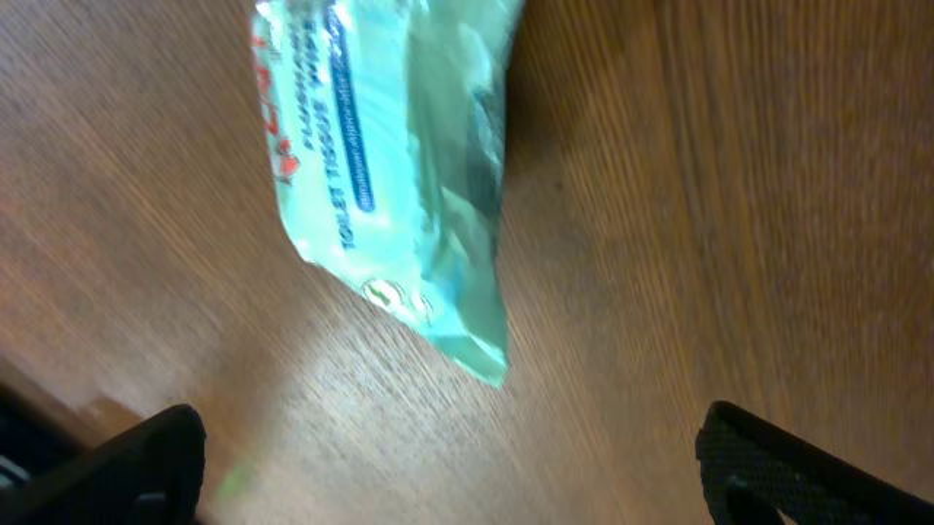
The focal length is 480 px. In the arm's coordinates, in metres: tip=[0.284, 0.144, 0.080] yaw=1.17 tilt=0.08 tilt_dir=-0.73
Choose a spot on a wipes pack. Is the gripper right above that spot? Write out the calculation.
Wipes pack: at (381, 70)
Where the gripper would land: (469, 302)
Error right in the image ≈ -0.019 m
Error up in the image ≈ 0.061 m
Image right, in the arm's axes = (cos(yaw), sin(yaw)) = (cos(1.17), sin(1.17)) = (0.390, 0.921)
Image up, in the arm's axes = (-sin(yaw), cos(yaw)) = (-0.921, 0.390)
Move = error right · image right + error up · image up = -0.019 · (0.390, 0.921) + 0.061 · (-0.921, 0.390) = (-0.064, 0.006) m
New position = tip + move = (0.284, 0.144) + (-0.064, 0.006) = (0.220, 0.150) m
Length of the move = √((-0.064)² + 0.006²) = 0.064 m
Lined up (within 0.02 m)? 0.064 ≥ 0.02, so no
